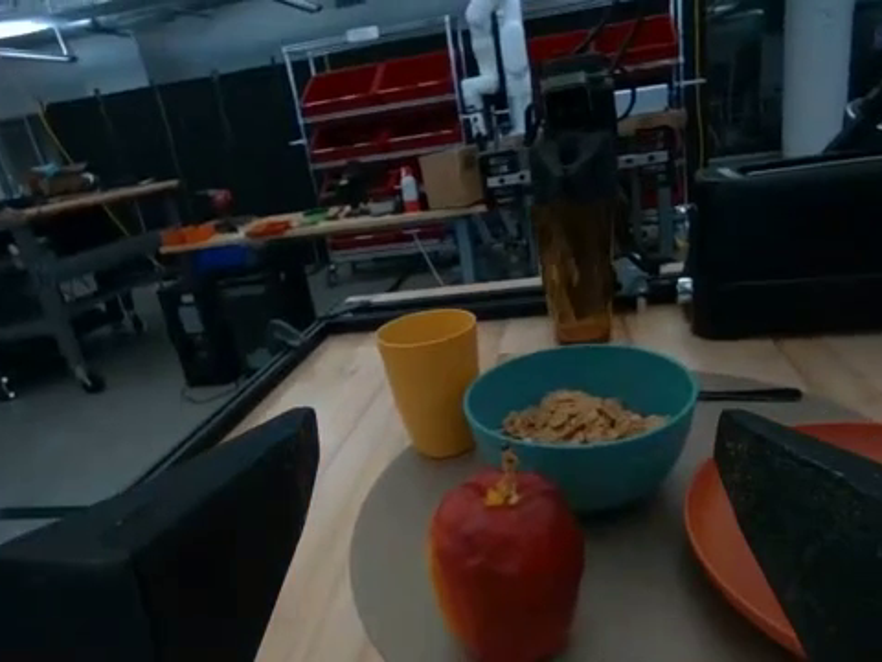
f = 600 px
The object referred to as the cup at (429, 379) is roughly 12 centimeters long.
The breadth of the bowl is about 13 centimeters.
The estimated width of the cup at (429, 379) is 6 centimeters.
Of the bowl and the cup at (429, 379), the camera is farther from the cup.
